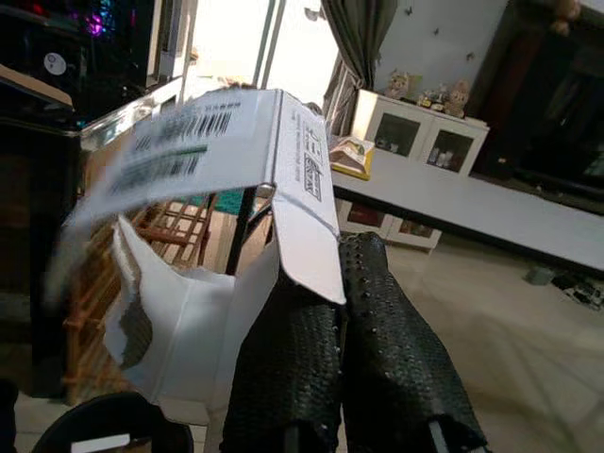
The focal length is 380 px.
Point (67, 356) has a depth from the camera of 82.3 cm.
Measured from the camera, the closer of point (354, 282) and point (143, 159) is point (354, 282).
Between point (169, 112) and point (360, 317), the one lying at greater depth is point (169, 112).
The straight-line distance between point (360, 317) and point (354, 282) is 0.9 cm.
In terms of distance to the camera, between point (146, 131) and point (75, 392) the larger belongs to point (75, 392).
The real-world distance between point (143, 159) and point (146, 131) is approximately 1.6 cm.
Measured in 3D, the distance from point (67, 356) to point (169, 112) is 90.8 cm.
